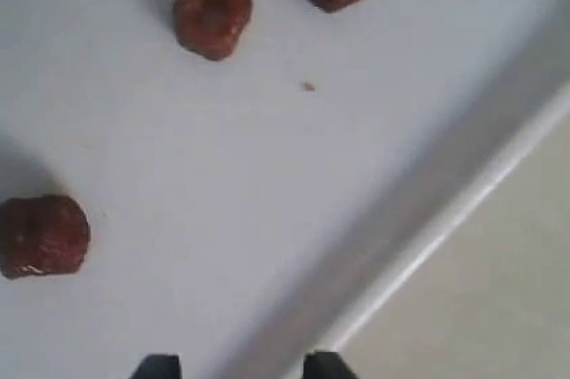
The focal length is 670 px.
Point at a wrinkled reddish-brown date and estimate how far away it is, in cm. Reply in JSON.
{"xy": [41, 236], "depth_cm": 18.8}
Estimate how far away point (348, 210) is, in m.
0.204
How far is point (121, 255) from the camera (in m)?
0.212
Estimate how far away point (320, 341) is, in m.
0.207
